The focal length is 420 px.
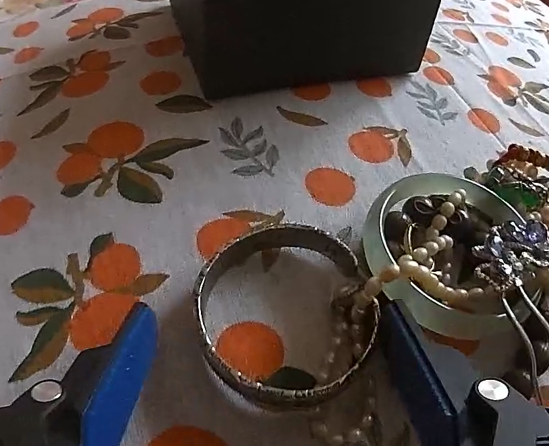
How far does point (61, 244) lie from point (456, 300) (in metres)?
0.141

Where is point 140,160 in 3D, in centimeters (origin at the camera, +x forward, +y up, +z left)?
(17.1, 2.6, 5.8)

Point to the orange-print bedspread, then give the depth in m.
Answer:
[1, 149], 0.170 m

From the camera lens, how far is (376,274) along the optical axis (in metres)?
0.128

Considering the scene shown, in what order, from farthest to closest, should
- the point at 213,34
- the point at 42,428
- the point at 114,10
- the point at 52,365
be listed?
the point at 114,10, the point at 213,34, the point at 52,365, the point at 42,428

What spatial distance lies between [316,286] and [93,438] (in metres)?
0.092

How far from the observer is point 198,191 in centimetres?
16.3

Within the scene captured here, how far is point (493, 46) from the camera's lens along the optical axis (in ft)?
0.869

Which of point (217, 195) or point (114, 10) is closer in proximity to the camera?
point (217, 195)

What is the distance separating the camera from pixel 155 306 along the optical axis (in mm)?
134

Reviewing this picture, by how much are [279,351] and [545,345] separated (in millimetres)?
96

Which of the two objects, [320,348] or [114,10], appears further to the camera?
[114,10]

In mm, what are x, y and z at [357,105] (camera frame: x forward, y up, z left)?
(203, 60, -42)

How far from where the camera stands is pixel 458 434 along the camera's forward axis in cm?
6.6

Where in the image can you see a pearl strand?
(348,392)

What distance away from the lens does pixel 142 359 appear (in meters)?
0.101

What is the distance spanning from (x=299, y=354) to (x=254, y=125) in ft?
0.351

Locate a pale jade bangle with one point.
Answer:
(376, 216)

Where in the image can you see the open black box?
(311, 48)

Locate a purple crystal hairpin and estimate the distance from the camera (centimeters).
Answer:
(527, 250), 12.0 centimeters

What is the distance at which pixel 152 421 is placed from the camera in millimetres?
111

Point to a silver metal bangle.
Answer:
[212,273]

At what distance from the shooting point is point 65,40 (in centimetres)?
22.8
